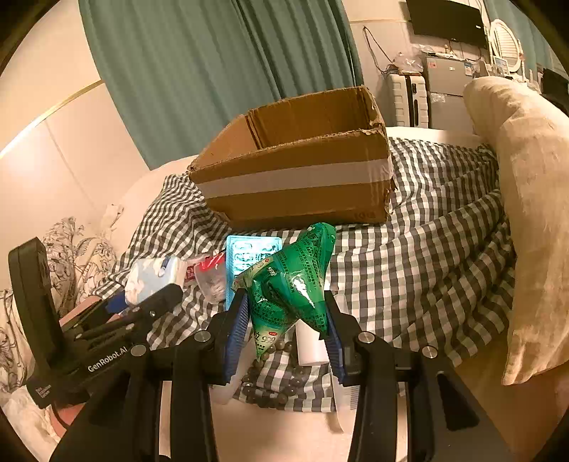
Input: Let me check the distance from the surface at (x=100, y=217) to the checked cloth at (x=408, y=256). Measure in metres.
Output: Roughly 1.009 m
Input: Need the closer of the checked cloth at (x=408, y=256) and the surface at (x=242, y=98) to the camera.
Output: The checked cloth at (x=408, y=256)
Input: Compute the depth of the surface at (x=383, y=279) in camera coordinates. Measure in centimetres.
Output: Roughly 23.9 cm
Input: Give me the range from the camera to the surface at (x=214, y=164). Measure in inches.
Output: Roughly 10.6 in
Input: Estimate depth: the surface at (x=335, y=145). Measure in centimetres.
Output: Roughly 21.4 cm
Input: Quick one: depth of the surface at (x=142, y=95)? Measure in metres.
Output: Roughly 0.758 m
